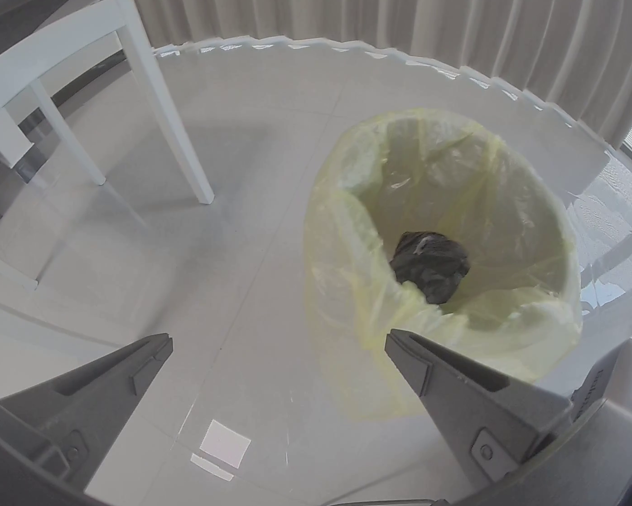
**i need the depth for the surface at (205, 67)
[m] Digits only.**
0.840

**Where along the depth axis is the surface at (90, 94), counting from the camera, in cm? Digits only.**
80.7

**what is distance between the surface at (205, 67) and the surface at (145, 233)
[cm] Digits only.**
97.7

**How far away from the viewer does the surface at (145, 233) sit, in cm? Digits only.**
41.7

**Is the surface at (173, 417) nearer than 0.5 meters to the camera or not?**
Yep.

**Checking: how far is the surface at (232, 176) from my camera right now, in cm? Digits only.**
49.9

